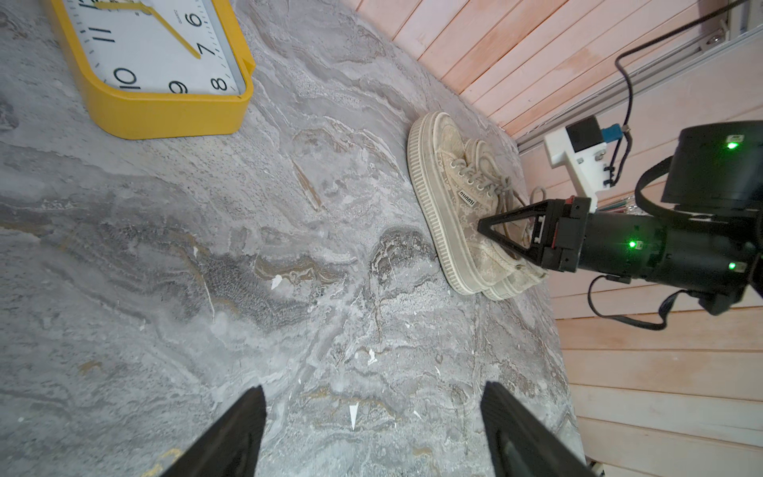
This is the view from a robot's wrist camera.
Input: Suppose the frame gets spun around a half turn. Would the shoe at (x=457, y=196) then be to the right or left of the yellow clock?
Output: Left.
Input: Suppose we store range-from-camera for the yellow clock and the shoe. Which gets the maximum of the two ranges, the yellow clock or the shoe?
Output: The shoe.
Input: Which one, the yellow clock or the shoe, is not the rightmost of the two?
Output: The yellow clock.
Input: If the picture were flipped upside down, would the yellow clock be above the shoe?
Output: No.
